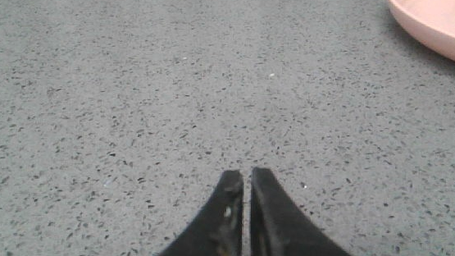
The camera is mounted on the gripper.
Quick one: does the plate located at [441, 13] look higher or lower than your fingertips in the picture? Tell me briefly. The plate located at [441, 13] is higher in the picture.
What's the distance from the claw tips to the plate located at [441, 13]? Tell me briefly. Estimated at 29 centimetres.
